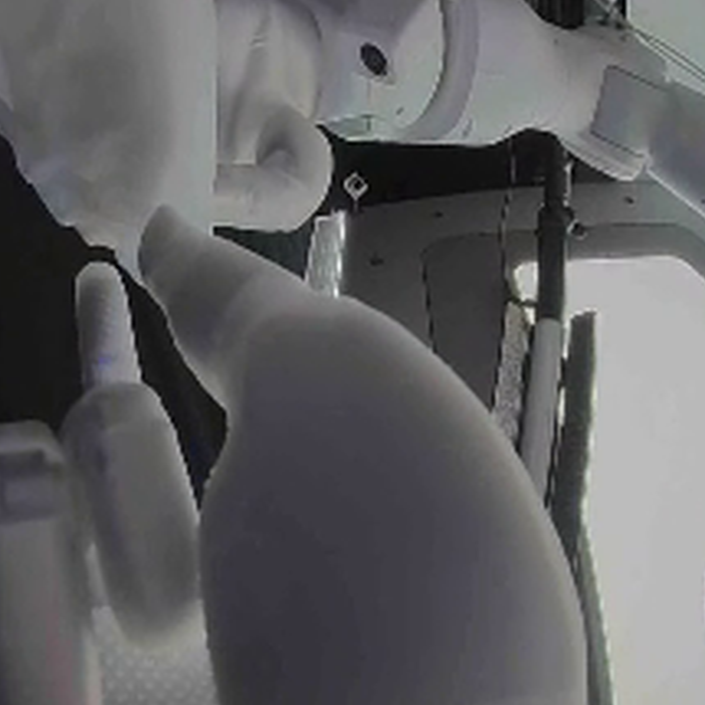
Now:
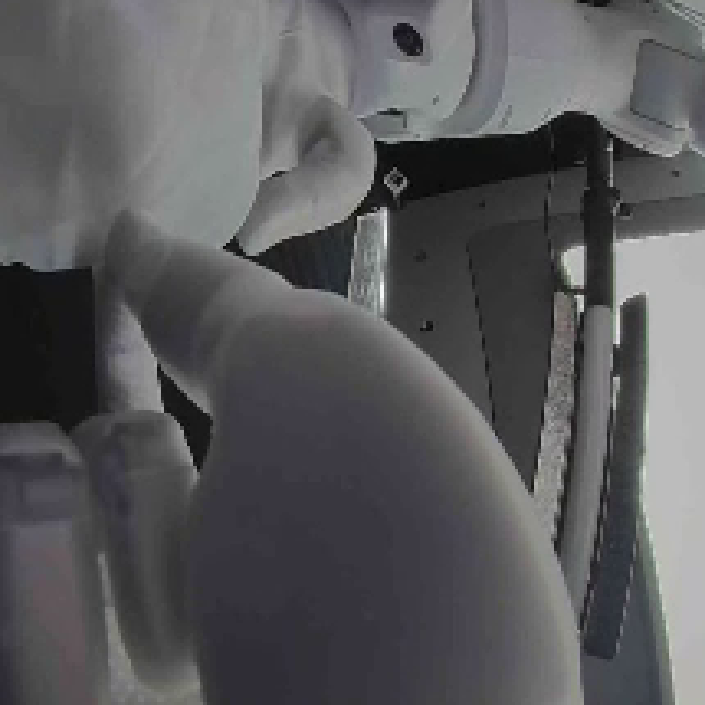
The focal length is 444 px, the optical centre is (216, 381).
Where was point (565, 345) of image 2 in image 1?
[515, 355]
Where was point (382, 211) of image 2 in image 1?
[339, 214]
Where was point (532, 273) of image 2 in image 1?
[485, 284]
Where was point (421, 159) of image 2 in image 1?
[381, 163]
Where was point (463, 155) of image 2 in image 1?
[424, 160]
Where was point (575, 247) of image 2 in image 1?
[527, 262]
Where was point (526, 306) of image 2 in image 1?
[477, 315]
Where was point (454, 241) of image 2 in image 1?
[409, 247]
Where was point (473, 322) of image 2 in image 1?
[425, 329]
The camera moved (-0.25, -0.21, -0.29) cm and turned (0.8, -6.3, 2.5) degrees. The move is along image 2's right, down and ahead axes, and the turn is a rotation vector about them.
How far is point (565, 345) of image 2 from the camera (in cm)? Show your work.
In image 1: (515, 355)
Lens distortion: too large to triangulate
Depth ≈ 47.2 cm
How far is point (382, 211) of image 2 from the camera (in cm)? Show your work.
In image 1: (339, 214)
Lens distortion: too large to triangulate
Depth ≈ 295.3 cm
